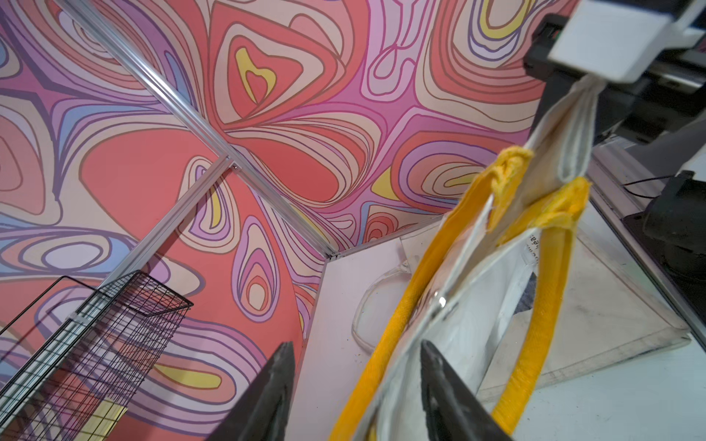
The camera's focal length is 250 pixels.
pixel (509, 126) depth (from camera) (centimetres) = 55.3
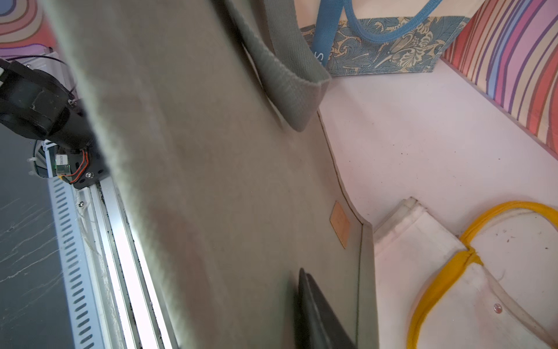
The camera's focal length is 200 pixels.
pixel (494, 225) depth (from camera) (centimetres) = 32.6
